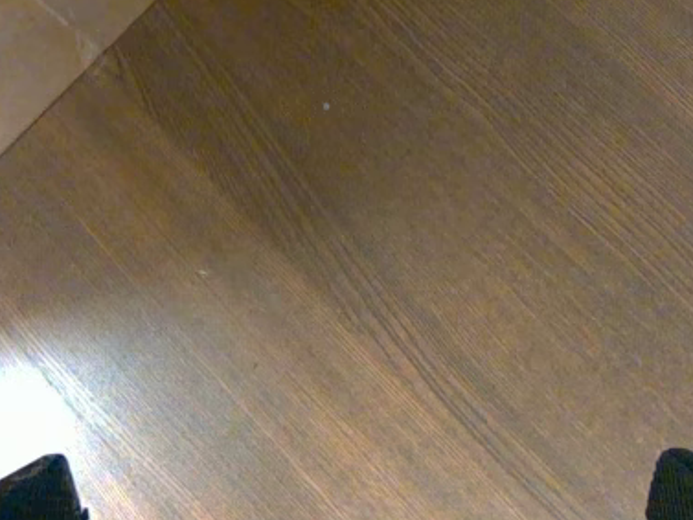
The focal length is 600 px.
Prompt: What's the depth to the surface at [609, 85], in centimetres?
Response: 43.3 cm.

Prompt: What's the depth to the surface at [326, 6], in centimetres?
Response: 47.3 cm.

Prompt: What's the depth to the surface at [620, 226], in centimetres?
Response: 41.9 cm.

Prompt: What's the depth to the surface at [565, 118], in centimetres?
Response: 43.5 cm.

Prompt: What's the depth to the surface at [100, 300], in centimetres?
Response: 46.9 cm.

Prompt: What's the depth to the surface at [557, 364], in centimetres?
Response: 41.3 cm.

